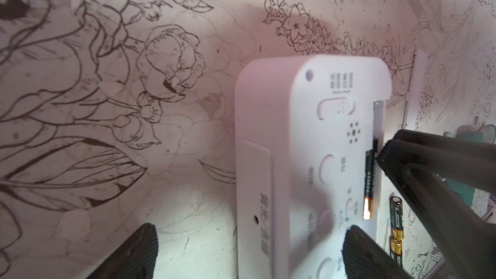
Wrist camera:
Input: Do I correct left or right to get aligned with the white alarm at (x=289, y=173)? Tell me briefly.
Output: Going by the photo, right.
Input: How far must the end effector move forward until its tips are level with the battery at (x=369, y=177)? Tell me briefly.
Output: The battery at (x=369, y=177): 3.1cm.
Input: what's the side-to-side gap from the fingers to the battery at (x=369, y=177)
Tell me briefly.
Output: 6.3cm to the right, roughly.
